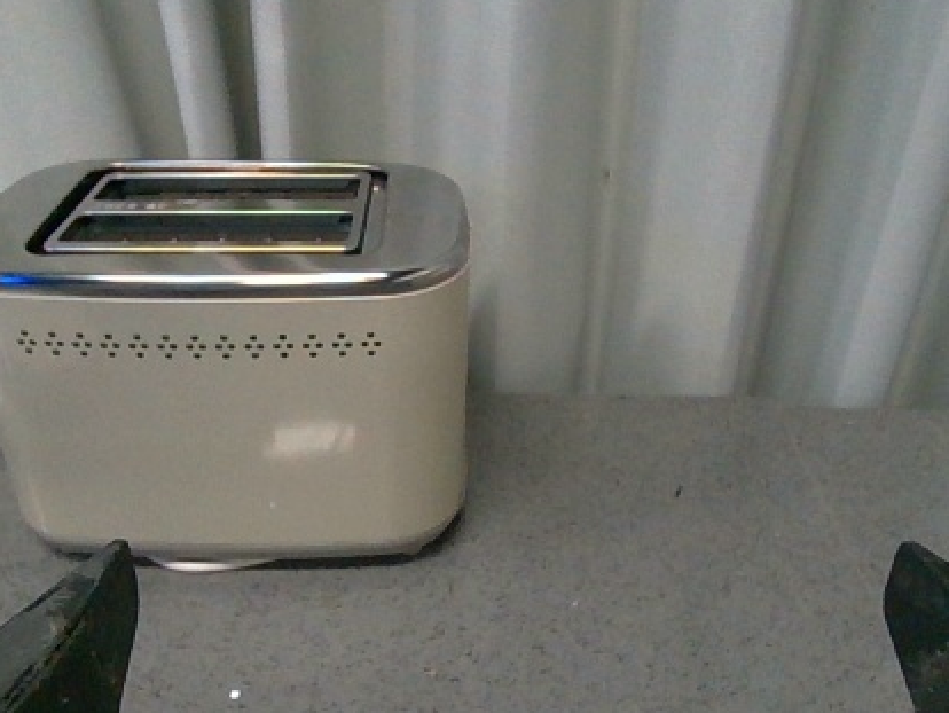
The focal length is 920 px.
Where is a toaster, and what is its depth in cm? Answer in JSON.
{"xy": [221, 349], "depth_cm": 41.8}
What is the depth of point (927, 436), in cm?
60.8
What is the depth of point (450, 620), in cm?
46.6
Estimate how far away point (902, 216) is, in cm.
57.4
